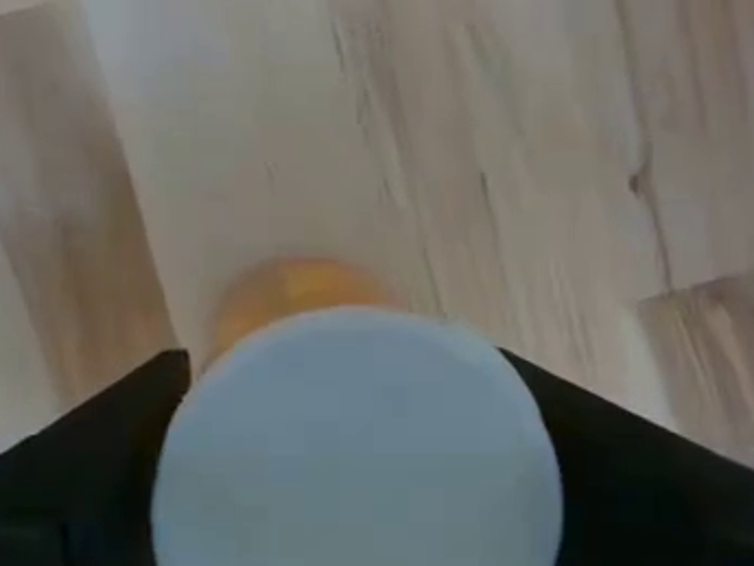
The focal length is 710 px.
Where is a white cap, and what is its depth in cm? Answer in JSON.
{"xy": [359, 492], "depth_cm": 7.4}
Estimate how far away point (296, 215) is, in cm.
13.7
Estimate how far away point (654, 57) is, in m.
0.136
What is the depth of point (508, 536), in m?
0.074
